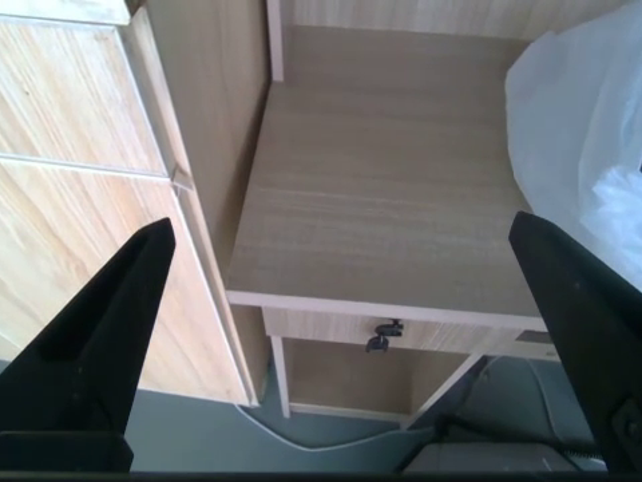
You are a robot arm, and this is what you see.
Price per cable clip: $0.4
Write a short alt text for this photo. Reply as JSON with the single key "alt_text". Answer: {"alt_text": "View between two black gripper fingers of light wood-grain furniture, with a white bag on the right."}
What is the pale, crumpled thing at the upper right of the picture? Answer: A white plastic bag
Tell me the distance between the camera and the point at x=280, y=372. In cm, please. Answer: 72.9
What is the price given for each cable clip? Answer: $0.4
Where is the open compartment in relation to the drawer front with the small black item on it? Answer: The open compartment is under the drawer front.
